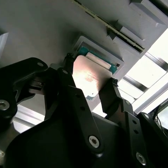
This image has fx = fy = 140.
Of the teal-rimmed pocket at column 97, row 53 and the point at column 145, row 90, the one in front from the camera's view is the teal-rimmed pocket at column 97, row 53.
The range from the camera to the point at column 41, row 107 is 20.6 centimeters.
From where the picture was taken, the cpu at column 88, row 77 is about 14.6 centimeters away.
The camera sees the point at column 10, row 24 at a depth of 14.1 centimeters.
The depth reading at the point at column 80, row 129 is 6.4 centimeters.
